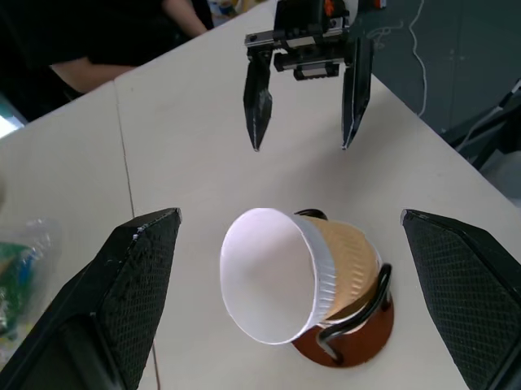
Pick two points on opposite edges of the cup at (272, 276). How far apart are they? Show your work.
Physical size: about 9.4 cm
Endpoints: (220, 266), (367, 296)
Size in pixels = sqrt((367 - 220)^2 + (296 - 266)^2) = 150 px
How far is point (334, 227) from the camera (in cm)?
20.6
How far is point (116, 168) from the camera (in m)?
0.50
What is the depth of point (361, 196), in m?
0.35
